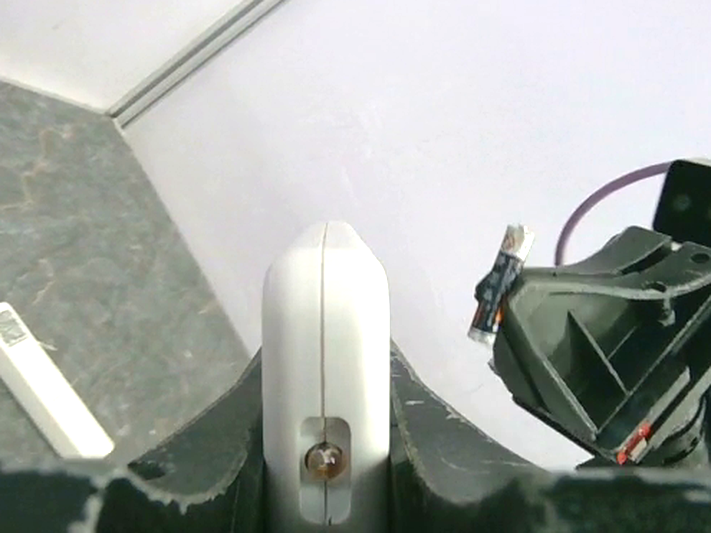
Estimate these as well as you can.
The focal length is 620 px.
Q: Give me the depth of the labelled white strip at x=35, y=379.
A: 47.1 centimetres
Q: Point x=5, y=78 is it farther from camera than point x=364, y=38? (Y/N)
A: N
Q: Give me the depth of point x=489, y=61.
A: 82.2 centimetres
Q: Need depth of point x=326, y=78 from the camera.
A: 87.2 centimetres
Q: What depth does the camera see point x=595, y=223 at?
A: 79.7 centimetres
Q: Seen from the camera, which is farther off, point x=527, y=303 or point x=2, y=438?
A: point x=2, y=438
